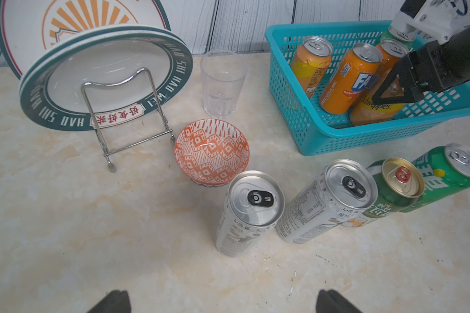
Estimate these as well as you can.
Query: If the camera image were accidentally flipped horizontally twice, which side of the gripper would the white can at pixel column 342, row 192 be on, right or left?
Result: right
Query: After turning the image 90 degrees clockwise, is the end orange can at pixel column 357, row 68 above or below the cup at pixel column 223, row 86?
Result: below
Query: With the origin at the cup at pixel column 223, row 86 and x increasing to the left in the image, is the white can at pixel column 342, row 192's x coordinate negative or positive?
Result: negative
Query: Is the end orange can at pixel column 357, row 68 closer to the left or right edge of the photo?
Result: right
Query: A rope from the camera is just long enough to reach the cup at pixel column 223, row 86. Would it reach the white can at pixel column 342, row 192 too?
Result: yes
